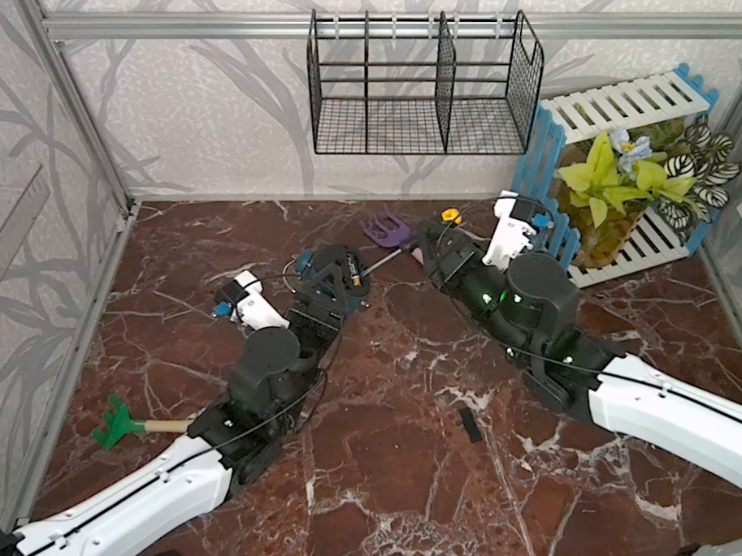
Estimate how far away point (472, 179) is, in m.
1.248
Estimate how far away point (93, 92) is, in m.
1.070
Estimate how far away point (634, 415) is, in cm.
54.3
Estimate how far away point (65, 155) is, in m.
1.069
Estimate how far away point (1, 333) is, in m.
0.900
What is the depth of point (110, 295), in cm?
109.0
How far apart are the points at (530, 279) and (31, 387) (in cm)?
83.2
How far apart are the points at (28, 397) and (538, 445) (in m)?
0.804
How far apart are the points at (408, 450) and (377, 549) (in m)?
0.144
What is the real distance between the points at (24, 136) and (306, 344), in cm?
62.2
